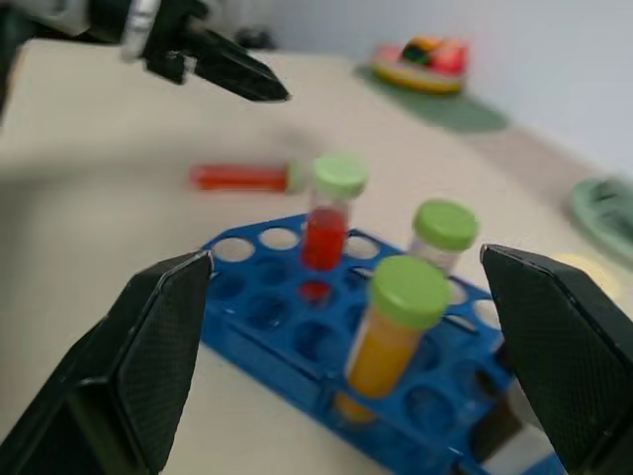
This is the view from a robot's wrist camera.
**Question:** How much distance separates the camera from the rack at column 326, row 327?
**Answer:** Around 224 millimeters

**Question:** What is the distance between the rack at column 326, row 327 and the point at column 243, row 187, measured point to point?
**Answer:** Around 216 millimeters

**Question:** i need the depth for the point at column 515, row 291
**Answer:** Around 86 millimeters

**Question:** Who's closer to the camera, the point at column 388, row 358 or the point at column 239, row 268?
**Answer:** The point at column 388, row 358

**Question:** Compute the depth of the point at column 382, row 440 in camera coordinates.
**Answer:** Around 202 millimeters

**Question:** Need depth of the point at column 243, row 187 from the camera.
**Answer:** Around 398 millimeters

